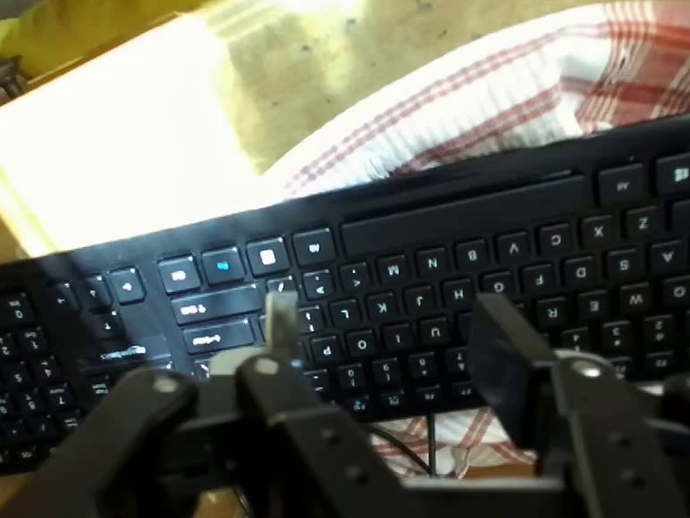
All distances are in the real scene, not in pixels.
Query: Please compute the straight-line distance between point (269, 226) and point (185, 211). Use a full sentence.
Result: Point (269, 226) and point (185, 211) are 5.2 centimetres apart.
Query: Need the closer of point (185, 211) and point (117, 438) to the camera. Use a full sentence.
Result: Looking at point (185, 211) and point (117, 438), what sits nearer the lens is point (117, 438).
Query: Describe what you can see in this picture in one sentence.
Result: A black computer keyboard, seen upside down, lies across a red and white checked cloth on a yellowish surface, with a dark gripper in the foreground.
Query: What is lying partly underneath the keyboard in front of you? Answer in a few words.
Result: A red and white checked cloth.
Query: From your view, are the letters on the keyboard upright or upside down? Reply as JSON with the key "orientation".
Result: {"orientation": "upside down"}
